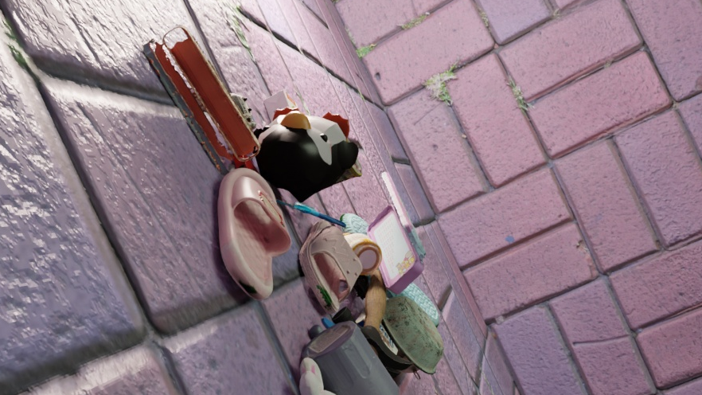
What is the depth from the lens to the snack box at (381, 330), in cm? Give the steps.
Edges: (358, 316), (398, 349)
True span across the line of sight ~ 8.4 cm
Apparent span = sqrt((398 - 358)**2 + (349 - 316)**2) = 52 px
Focal length ~ 730 px
Distance from the camera = focal length * true span / apparent span = 730 * 8.4 / 52 = 117.9 cm
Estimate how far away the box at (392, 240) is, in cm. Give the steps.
Edges: (380, 174), (413, 279)
True span across the line of sight ~ 18.9 cm
Apparent span = sqrt((413 - 380)**2 + (279 - 174)**2) = 110 px
Distance from the camera = focal length * true span / apparent span = 730 * 18.9 / 110 = 125.4 cm
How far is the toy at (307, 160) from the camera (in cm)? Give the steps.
Edges: (256, 155), (358, 155)
True span across the line of sight ~ 14.4 cm
Apparent span = 358 - 256 = 102 px
Distance from the camera = focal length * true span / apparent span = 730 * 14.4 / 102 = 103.1 cm
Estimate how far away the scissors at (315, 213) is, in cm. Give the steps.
Edges: (276, 199), (346, 226)
True span across the line of sight ~ 11.4 cm
Apparent span = sqrt((346 - 276)**2 + (226 - 199)**2) = 75 px
Distance from the camera = focal length * true span / apparent span = 730 * 11.4 / 75 = 111.0 cm
